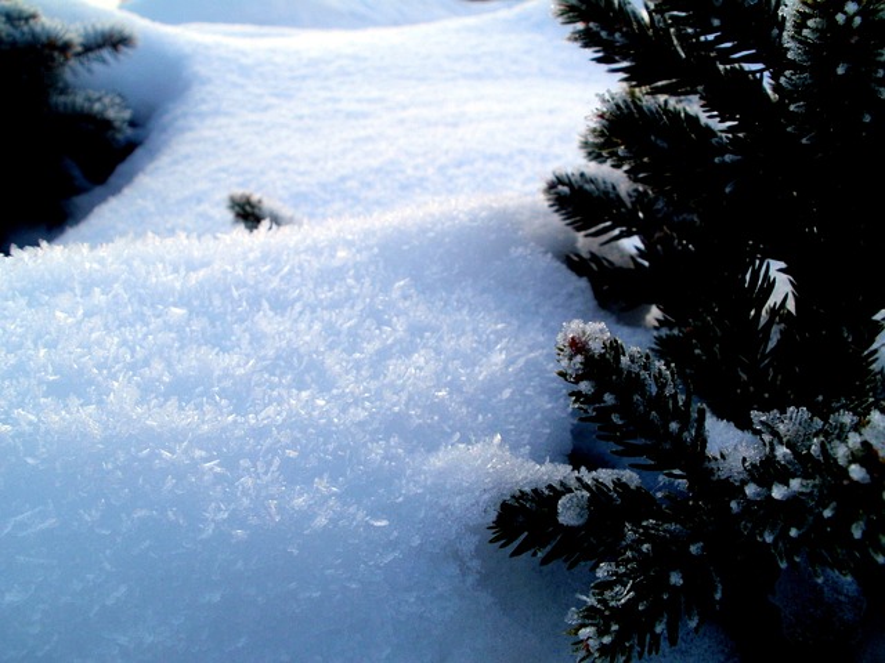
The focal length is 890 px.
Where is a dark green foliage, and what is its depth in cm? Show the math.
Pixel: (257, 212)
Edges: (227, 202), (295, 223)
Apparent span = sqrt((295 - 227)^2 + (223 - 202)^2) = 71 px
Real span ≈ 6.0 cm
Depth = focal length * real span / apparent span = 890 * 6.0 / 71 = 75.2 cm
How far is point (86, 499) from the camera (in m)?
0.373
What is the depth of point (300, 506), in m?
0.389
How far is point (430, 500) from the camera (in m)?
0.413
